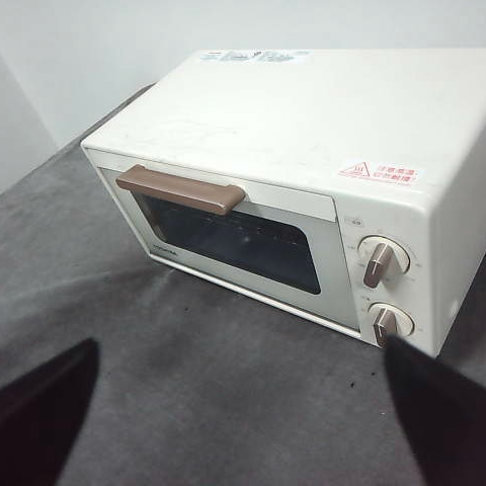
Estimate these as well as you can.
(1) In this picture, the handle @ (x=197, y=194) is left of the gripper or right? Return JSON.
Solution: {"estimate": "left"}
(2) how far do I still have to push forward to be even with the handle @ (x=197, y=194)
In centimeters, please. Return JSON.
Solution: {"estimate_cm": 25.8}
